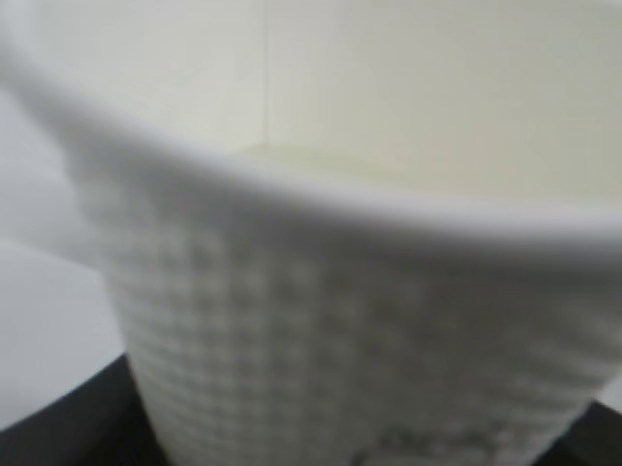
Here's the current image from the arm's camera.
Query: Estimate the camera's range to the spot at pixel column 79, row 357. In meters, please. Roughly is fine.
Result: 0.21 meters
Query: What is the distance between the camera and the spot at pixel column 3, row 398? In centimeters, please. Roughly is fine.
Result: 19 centimeters
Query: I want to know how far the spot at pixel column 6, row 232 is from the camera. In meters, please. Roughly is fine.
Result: 0.26 meters
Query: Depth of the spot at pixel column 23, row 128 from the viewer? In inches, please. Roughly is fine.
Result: 14 inches
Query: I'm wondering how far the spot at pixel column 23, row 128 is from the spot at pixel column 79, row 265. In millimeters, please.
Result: 163 millimeters
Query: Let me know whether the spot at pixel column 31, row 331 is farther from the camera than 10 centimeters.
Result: yes
